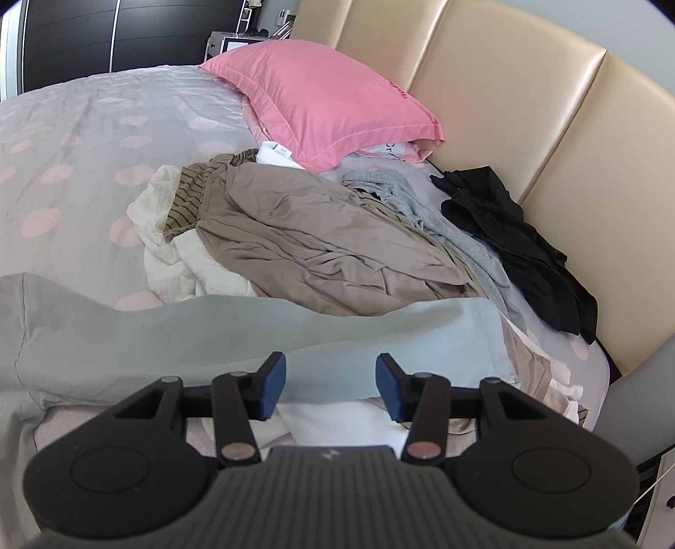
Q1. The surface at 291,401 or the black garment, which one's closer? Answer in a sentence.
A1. The surface at 291,401 is the nearer one.

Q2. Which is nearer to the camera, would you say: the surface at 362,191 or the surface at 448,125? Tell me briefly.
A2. Should be the surface at 362,191.

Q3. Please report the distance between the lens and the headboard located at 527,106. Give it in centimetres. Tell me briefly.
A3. Estimated at 52.6 centimeters.

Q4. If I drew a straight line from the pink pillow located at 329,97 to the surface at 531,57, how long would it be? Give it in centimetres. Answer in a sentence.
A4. It comes to 48.8 centimeters.

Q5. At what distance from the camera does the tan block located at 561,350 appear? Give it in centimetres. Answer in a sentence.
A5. There isn't a tan block in this view.

